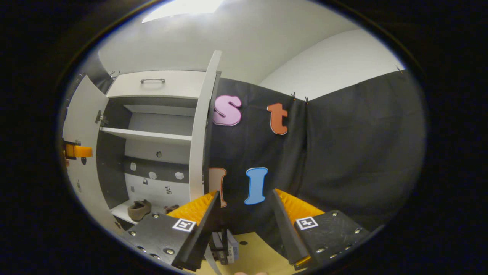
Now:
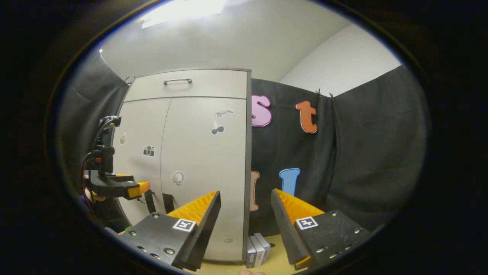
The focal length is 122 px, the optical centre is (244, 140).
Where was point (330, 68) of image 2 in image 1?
[310, 73]
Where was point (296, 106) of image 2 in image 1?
[267, 108]
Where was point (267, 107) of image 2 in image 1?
[238, 107]
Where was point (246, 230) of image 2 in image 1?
hidden
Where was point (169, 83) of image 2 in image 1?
[145, 81]
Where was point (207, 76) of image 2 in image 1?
[180, 76]
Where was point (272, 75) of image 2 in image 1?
[252, 77]
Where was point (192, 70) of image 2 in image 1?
[168, 70]
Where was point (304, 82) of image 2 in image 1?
[282, 85]
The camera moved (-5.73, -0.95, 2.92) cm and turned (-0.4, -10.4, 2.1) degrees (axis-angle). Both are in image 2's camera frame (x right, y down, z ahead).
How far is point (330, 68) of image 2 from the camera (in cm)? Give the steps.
In image 1: (310, 73)
Lens distortion: too large to triangulate
Depth by eye ~ 95.6 cm
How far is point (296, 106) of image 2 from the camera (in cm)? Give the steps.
In image 1: (267, 108)
Lens distortion: too large to triangulate
Depth by eye ~ 78.6 cm
